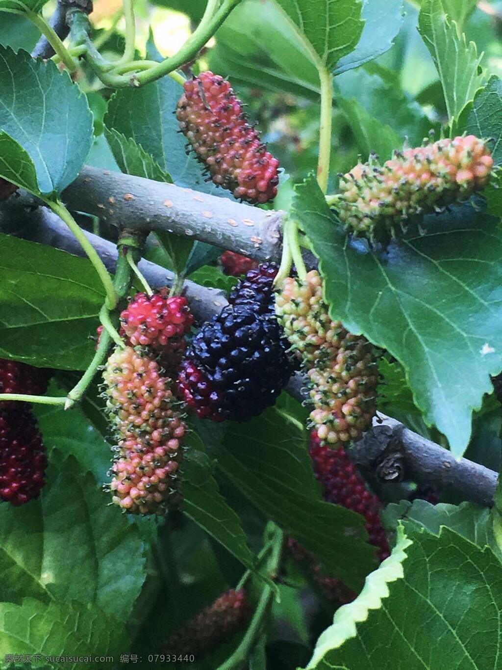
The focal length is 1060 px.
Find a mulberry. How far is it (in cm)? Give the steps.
Position in the image: (329, 361)
Edges: (296, 279), (359, 438)
Size in pixels = √((359 − 296)² + (438 − 279)²) = 171 px
Physical size ≈ 2.5 cm
Distance = focal length × physical size ÷ size in pixels = 1060 × 2.5 ÷ 171 = 15.5 cm
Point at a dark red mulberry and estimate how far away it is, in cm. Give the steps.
Position in the image: (227, 139)
Edges: (189, 81), (265, 201)
Size in pixels = √((265 − 189)² + (201 − 81)²) = 142 px
Physical size ≈ 2.4 cm
Distance = focal length × physical size ÷ size in pixels = 1060 × 2.4 ÷ 142 = 17.9 cm
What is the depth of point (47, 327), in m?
0.187
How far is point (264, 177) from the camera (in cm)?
17.6
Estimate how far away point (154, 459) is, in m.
0.162
